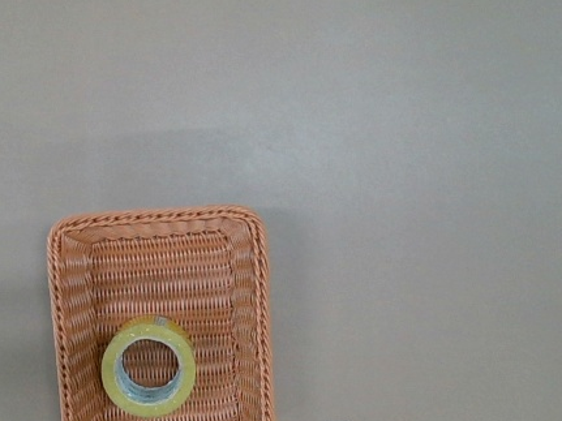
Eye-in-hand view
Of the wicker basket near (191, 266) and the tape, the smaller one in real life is the tape.
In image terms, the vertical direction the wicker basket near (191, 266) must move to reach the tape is down.
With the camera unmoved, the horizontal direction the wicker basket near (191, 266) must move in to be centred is right.
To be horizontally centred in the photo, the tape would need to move right.
